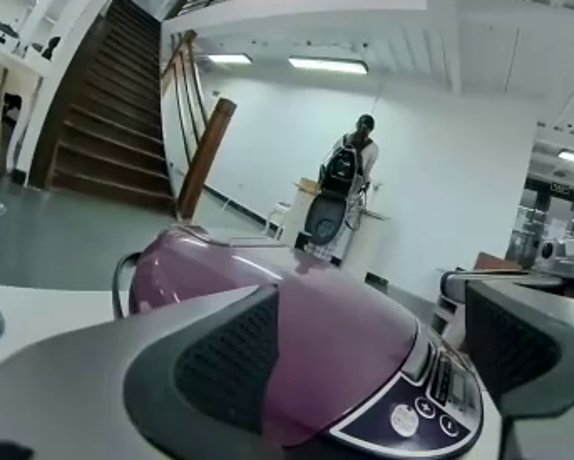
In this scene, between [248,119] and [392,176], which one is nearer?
[392,176]

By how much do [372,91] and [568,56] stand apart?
232.1 cm

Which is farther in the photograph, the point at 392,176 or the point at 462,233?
the point at 392,176

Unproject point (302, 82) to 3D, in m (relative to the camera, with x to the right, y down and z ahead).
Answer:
(0.121, -2.240, 3.522)

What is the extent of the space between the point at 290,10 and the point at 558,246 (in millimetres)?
2992

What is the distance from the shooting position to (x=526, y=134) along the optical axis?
1.72 m

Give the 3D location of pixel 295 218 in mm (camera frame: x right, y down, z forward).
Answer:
(86, -122, 2794)

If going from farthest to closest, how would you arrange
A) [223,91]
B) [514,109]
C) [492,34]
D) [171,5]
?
[171,5] → [223,91] → [514,109] → [492,34]

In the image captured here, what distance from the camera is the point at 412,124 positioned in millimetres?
2490

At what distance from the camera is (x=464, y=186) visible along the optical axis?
2.17 m

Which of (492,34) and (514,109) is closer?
(492,34)

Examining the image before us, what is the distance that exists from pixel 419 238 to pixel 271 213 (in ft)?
5.70

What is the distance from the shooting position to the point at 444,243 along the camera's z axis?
232.1cm

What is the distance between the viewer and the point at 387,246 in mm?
2694

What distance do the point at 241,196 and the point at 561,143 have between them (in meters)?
4.83

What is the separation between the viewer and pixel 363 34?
215.7cm

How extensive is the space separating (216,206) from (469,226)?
132.43 inches

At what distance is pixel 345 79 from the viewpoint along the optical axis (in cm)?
305.6

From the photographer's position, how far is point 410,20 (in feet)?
4.56

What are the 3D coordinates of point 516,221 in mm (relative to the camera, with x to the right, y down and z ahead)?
(4340, 104, 3652)

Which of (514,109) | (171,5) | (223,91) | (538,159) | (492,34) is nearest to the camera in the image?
(492,34)

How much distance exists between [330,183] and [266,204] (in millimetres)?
1848

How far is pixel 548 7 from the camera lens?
646mm
